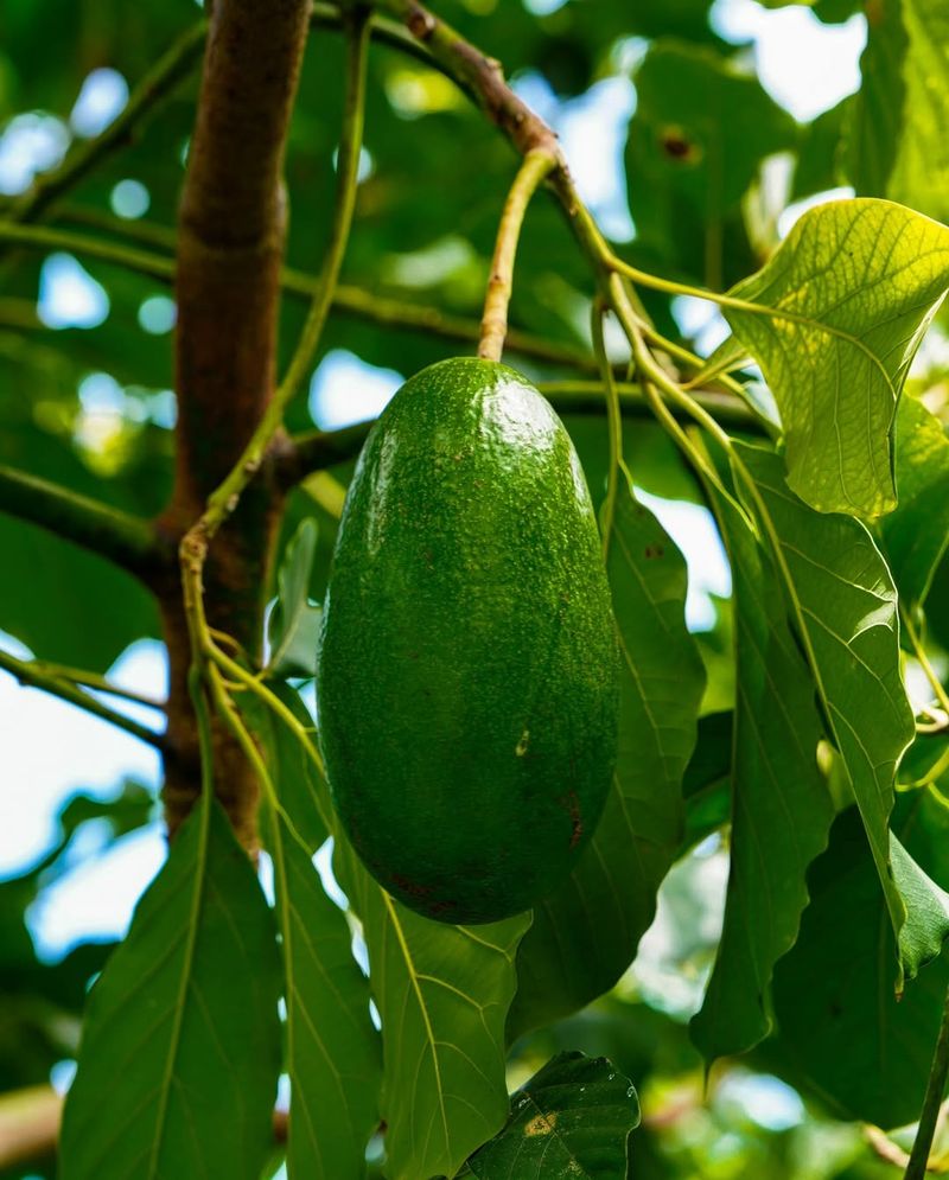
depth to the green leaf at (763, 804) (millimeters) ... 595
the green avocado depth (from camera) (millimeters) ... 497
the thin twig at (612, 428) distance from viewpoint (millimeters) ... 586
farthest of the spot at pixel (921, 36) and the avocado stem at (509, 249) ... spot at pixel (921, 36)
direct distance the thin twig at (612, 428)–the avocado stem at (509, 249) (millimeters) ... 58
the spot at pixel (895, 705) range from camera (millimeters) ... 522
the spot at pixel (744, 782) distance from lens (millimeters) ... 602
